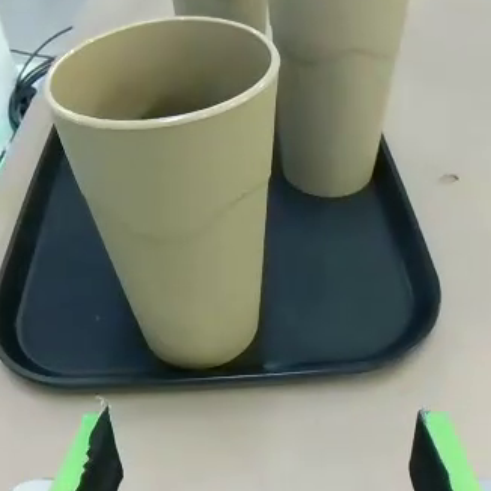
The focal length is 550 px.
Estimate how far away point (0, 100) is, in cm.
69.3
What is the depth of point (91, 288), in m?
0.326
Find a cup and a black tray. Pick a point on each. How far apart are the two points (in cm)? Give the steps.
Cup: pixel (181, 134), depth ≈ 16.2 cm
Black tray: pixel (351, 291), depth ≈ 31.7 cm
Gap across the image ≈ 9.6 cm
Depth gap = 31.7 - 16.2 = 15.5 cm
Distance = √(gap across the image² + depth gap²) = √(9.6² + 15.5²) = 18.2 cm
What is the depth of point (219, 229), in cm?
20.3
